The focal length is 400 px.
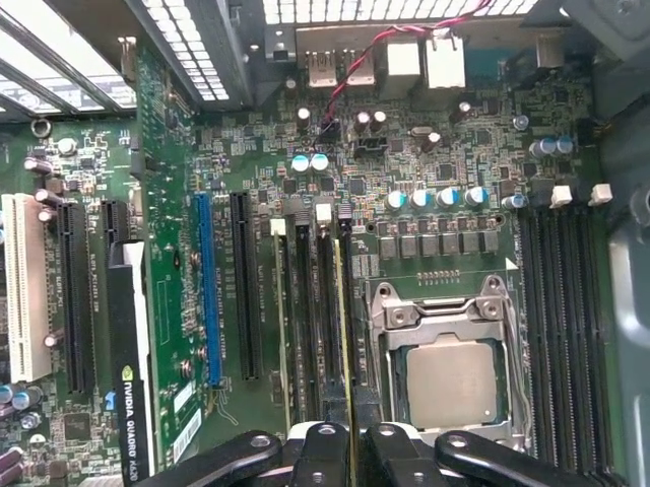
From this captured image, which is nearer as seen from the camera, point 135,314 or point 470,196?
point 135,314

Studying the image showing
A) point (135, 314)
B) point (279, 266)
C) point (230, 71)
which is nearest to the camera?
point (135, 314)

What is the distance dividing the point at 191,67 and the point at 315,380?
0.149 metres

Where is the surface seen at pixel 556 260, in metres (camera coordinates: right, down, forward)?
(0.120, 0.006, 0.205)

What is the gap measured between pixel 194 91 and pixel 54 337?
5.09 inches

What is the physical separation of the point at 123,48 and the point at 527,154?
7.43 inches

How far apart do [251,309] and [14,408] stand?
0.393ft

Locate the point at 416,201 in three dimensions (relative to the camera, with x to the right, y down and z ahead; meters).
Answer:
(0.046, -0.023, 0.196)

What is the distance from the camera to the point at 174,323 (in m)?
0.146

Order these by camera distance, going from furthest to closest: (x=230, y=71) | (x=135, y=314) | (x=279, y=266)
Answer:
(x=279, y=266)
(x=230, y=71)
(x=135, y=314)

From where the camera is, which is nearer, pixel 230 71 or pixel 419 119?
pixel 230 71

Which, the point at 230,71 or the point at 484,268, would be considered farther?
the point at 484,268

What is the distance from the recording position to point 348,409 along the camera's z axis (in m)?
0.139

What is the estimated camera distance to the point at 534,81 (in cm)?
20.0

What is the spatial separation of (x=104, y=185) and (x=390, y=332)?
15.8 cm

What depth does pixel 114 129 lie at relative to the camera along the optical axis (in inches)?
7.81

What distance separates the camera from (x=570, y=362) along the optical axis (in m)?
0.204

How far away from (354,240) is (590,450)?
159mm

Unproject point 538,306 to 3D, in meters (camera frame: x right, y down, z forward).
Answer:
(0.110, 0.029, 0.204)

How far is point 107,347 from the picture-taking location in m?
0.195

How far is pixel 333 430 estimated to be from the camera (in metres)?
0.114

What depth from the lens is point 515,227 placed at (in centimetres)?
20.6

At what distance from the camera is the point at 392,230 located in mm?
203
